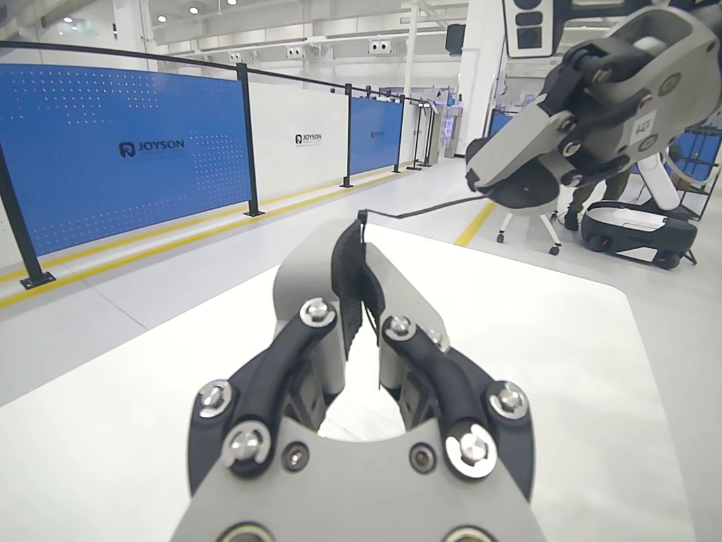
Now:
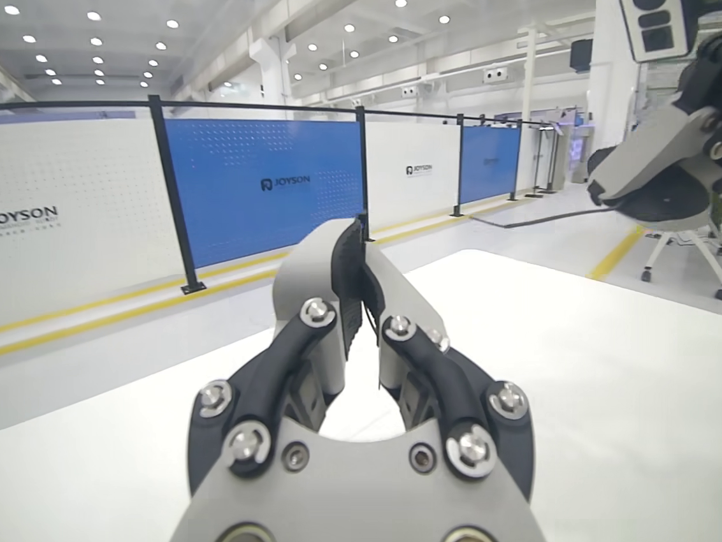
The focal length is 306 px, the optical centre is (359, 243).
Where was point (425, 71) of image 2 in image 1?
[312, 33]
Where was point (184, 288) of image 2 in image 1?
[25, 282]
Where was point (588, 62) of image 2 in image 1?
[460, 46]
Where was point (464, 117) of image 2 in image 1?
[352, 88]
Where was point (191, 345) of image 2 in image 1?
[45, 351]
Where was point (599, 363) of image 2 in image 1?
[471, 319]
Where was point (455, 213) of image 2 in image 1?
[345, 184]
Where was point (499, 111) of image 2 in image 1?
[383, 84]
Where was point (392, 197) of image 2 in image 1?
[281, 167]
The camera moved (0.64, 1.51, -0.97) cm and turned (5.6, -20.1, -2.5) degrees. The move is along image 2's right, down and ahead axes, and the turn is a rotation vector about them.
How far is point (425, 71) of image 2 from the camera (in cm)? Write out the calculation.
In image 1: (312, 33)
Lens distortion: small
Without the rotation = (312, 33) rotated by (-5.6, 20.1, 2.5) degrees = (428, 73)
Disparity in x = 428 - 425 = 3 px, too small to triangulate
Depth by eye ~ 576.1 cm
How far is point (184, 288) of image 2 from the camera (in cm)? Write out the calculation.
In image 1: (25, 282)
Lens distortion: too large to triangulate
Depth by eye ~ 199.6 cm
